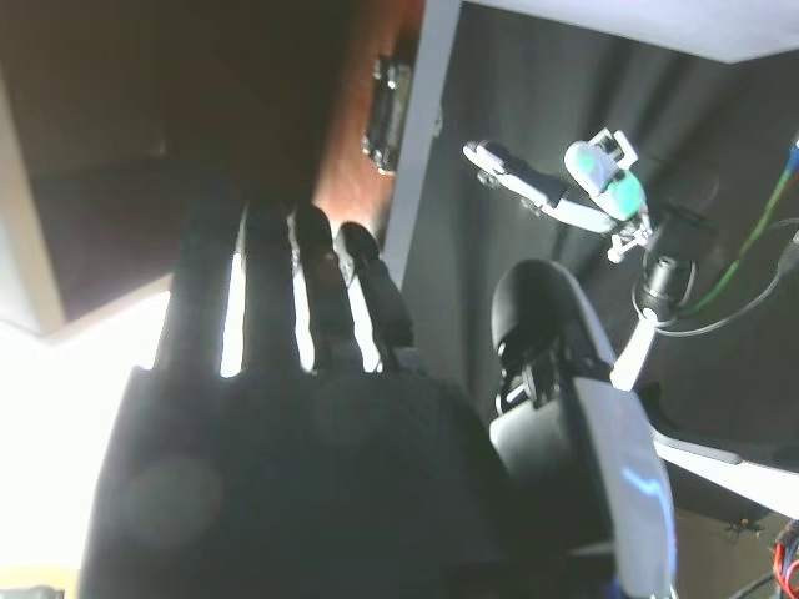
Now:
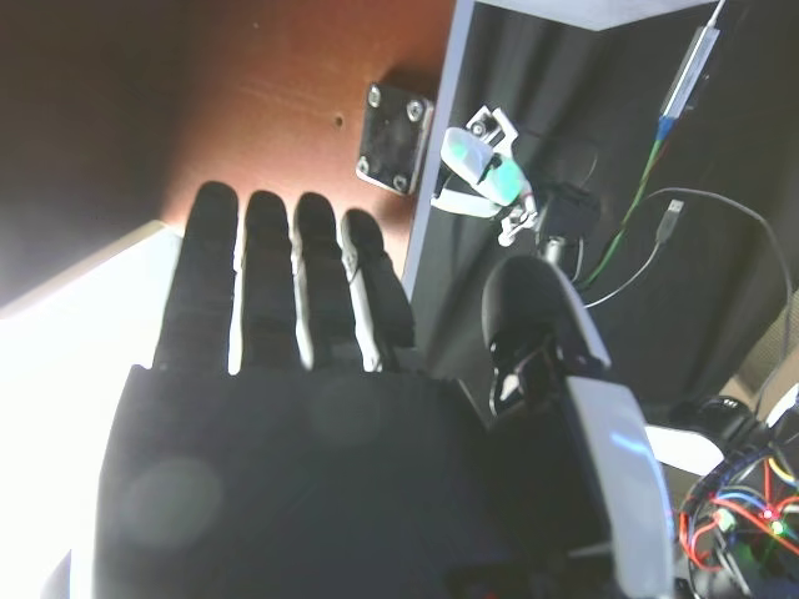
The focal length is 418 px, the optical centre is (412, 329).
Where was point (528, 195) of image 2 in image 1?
[644, 213]
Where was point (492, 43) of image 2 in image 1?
[616, 70]
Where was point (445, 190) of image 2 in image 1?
[562, 200]
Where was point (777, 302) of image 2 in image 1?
out of view
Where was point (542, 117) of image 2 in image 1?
[662, 144]
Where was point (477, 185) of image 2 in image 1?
[597, 197]
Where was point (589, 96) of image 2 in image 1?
[715, 126]
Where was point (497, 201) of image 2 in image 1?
[614, 215]
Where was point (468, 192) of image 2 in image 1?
[585, 204]
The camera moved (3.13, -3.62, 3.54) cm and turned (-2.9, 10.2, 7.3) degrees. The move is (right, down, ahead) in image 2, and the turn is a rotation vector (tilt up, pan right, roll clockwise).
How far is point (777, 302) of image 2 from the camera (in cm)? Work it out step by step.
Match in image 1: out of view, so can't triangulate
Depth ≈ 109.5 cm
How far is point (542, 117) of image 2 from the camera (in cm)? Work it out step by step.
Match in image 1: (662, 144)
Lens distortion: small
Corrected for the turn = (662, 144) rotated by (2.9, -10.2, -7.3) degrees = (550, 110)
Disparity in x = 550 − 542 = 8 px, too small to triangulate
Depth ≈ 81.5 cm
